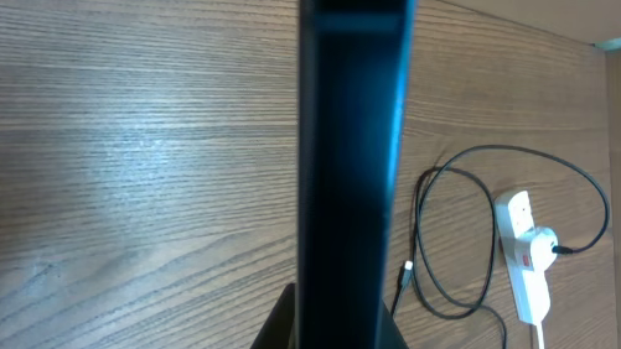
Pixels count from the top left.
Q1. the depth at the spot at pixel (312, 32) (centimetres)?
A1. I'd estimate 4.3cm.

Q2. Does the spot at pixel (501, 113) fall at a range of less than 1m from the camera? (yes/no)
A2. yes

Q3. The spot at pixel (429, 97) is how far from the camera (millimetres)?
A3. I'd estimate 497mm.

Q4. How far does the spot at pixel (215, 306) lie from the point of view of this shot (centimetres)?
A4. Somewhere near 33.9cm.

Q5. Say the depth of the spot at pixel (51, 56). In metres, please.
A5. Close to 0.271m.

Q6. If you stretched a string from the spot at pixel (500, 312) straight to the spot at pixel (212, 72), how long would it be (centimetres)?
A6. About 52.4cm, straight-line.

